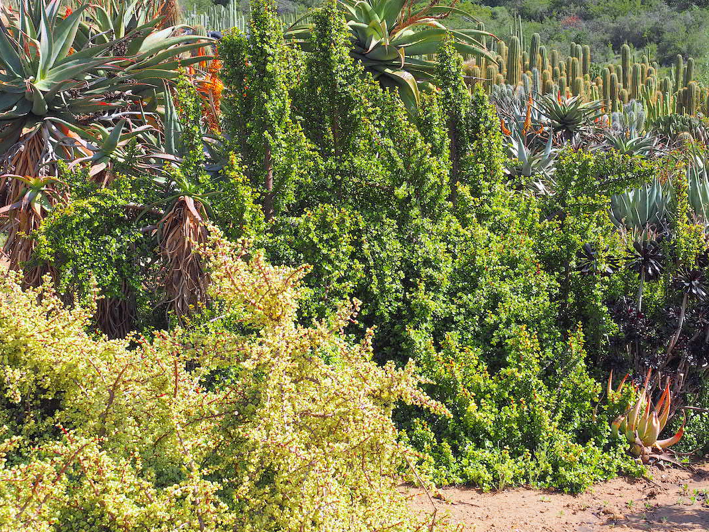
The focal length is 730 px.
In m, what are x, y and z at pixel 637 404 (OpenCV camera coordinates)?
(2.54, 1.24, 6.61)

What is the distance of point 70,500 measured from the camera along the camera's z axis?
354cm

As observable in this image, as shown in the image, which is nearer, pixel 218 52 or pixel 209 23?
pixel 218 52

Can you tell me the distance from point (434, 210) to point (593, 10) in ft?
143

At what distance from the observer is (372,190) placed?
295 inches

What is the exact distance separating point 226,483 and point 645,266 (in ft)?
15.4

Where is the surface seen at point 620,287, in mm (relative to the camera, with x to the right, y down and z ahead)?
(2755, 227, 7629)

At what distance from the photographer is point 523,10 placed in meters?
46.6

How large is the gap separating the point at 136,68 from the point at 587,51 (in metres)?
21.0

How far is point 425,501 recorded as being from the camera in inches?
218

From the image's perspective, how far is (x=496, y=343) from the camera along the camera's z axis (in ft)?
23.6

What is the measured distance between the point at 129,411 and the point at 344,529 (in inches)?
53.5

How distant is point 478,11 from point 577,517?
4041 centimetres

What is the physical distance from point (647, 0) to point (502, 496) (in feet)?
164

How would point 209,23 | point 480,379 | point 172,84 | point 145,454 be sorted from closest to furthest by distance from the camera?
1. point 145,454
2. point 480,379
3. point 172,84
4. point 209,23

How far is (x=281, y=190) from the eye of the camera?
6.99 metres

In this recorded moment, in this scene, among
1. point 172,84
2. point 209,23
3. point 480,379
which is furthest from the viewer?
point 209,23

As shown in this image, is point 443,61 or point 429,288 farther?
point 443,61

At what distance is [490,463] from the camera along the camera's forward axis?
240 inches

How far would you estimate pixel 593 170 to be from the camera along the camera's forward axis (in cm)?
833

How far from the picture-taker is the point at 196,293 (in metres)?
6.44

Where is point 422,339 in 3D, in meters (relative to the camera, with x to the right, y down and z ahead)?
(0.63, 0.68, 6.74)

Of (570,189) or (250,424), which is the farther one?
(570,189)
